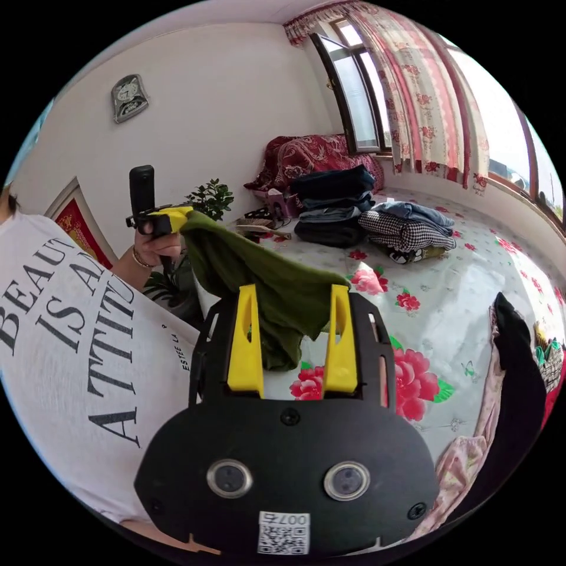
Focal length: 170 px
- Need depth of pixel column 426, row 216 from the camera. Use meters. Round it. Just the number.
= 0.42
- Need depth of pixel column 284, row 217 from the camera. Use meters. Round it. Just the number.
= 1.17
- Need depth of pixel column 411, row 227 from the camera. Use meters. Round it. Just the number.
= 0.44
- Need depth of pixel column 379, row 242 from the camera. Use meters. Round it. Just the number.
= 0.63
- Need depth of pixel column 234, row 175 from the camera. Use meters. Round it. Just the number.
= 1.16
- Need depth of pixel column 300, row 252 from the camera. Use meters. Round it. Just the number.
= 0.80
